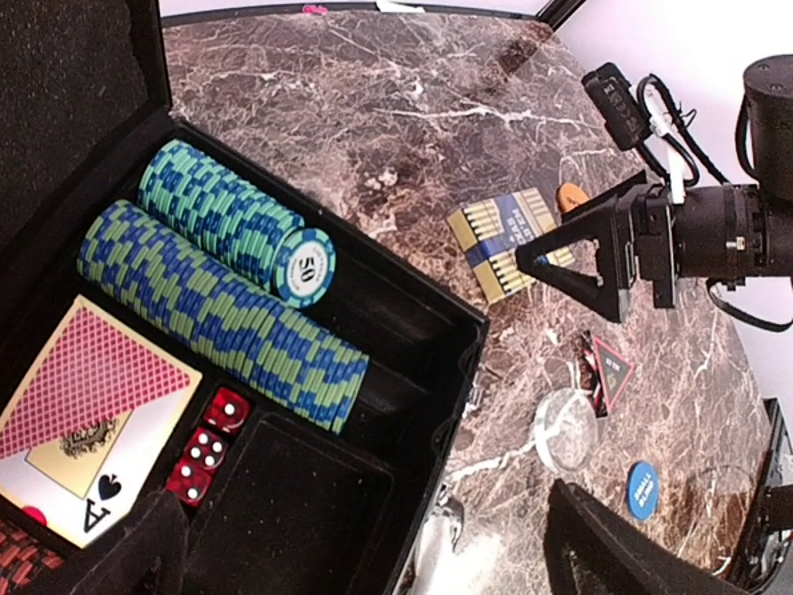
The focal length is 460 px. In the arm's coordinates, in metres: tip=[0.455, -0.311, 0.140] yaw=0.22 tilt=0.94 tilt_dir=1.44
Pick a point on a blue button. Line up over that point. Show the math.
Blue button: at (643, 482)
Spot straight below the gripper: (255, 498)
Offset right in the image ≈ 0.310 m
Offset up in the image ≈ -0.017 m (measured in the arm's xy plane; from this camera angle, the point appears above the landing spot)
Image right, in the arm's axes = (cos(yaw), sin(yaw)) = (cos(0.22), sin(0.22)) = (0.976, 0.218)
Image up, in the arm's axes = (-sin(yaw), cos(yaw)) = (-0.218, 0.976)
Move = offset right · image right + offset up · image up = 0.310 · (0.976, 0.218) + (-0.017) · (-0.218, 0.976) = (0.306, 0.051) m
Target = tip + move = (0.455, -0.311) + (0.306, 0.051) = (0.761, -0.260) m
Distance to move = √(0.306² + 0.051²) = 0.310 m
Already lined up (within 0.02 m)? 0.310 ≥ 0.02, so no
